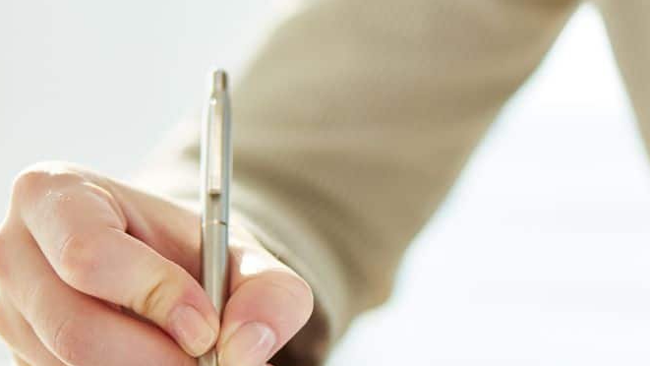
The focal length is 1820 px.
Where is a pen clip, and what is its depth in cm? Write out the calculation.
Pixel: (214, 149)
Edge pixels: (213, 196), (214, 96)
Span in the image = √((214 - 213)² + (196 - 96)²) = 100 px
Real span ≈ 3.6 cm
Distance = focal length · real span / span in the image = 1820 · 3.6 / 100 = 65.5 cm
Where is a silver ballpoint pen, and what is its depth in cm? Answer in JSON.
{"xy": [213, 232], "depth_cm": 66.9}
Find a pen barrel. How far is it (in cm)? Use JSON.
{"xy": [217, 301], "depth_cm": 66.6}
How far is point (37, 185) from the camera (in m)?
0.704
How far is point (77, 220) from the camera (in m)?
0.680
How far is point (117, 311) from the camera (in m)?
0.688
